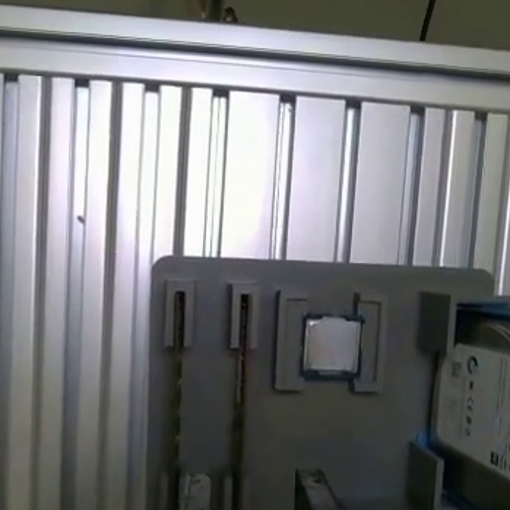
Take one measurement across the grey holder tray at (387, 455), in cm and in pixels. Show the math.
Physical size: about 17.1 cm
Edges: (149, 393), (429, 404)
Apparent size = sqrt((429 - 149)^2 + (404 - 393)^2) = 280 px
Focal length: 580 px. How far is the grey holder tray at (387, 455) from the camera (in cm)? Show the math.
Depth = focal length * physical size / apparent size = 580 * 17.1 / 280 = 35.4 cm
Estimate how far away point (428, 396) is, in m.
0.352
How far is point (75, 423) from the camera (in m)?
0.347
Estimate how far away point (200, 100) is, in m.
0.333
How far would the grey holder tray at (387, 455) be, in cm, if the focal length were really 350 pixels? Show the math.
Depth = focal length * physical size / apparent size = 350 * 17.1 / 280 = 21.4 cm
